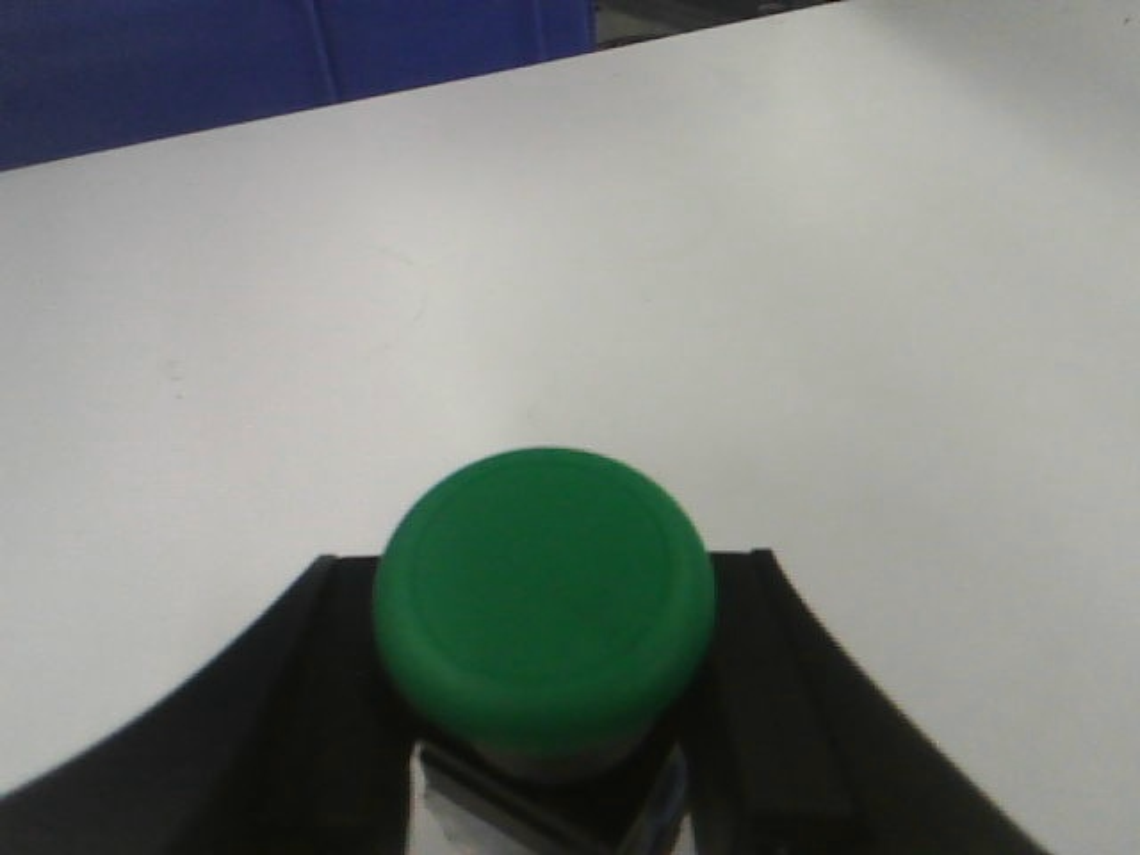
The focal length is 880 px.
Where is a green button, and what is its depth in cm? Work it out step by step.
Position in the image: (544, 595)
Edges: (374, 602), (713, 602)
Apparent size = 713 - 374 = 339 px
Physical size ≈ 3.6 cm
Distance from the camera = focal length × physical size / apparent size = 880 × 3.6 / 339 = 9.3 cm
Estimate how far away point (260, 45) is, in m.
0.393
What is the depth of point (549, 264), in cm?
26.7
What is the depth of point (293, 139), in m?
0.334
